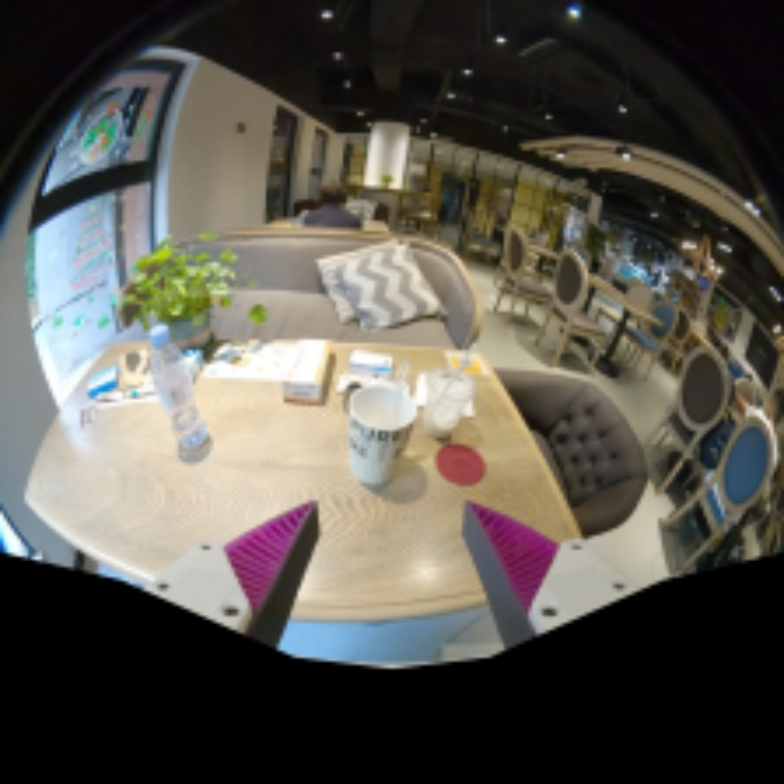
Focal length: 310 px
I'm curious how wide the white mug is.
Approximately 2.9 in.
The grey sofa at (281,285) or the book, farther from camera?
The grey sofa.
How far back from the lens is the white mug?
Approximately 14.7 in.
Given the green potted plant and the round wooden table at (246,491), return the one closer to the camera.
The round wooden table.
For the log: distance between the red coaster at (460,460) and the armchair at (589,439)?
Approximately 23.2 in.
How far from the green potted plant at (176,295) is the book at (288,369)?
Approximately 12.3 in.
